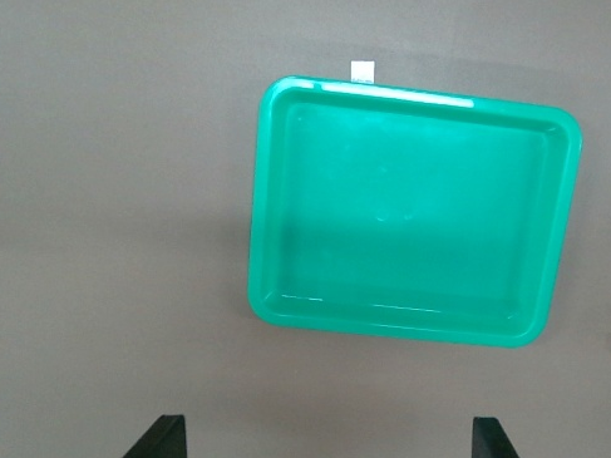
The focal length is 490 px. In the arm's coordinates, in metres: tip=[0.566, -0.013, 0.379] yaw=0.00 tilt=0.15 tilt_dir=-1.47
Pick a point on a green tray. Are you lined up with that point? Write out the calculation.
Green tray: pixel (412, 210)
Where the gripper would land: (346, 217)
Error right in the picture ≈ 0.072 m
Error up in the picture ≈ 0.006 m
Picture right, in the arm's axes = (cos(yaw), sin(yaw)) = (cos(0.00), sin(0.00)) = (1.000, 0.000)
Picture up, in the arm's axes = (-sin(yaw), cos(yaw)) = (0.000, 1.000)
Move = error right * picture right + error up * picture up = 0.072 * (1.000, 0.000) + 0.006 * (0.000, 1.000) = (0.072, 0.006) m
Goal = tip + move = (0.566, -0.013) + (0.072, 0.006) = (0.638, -0.007) m
Length of the move = sqrt(0.072^2 + 0.006^2) = 0.072 m
Lined up (within 0.02 m)? 0.072 >= 0.02, so no
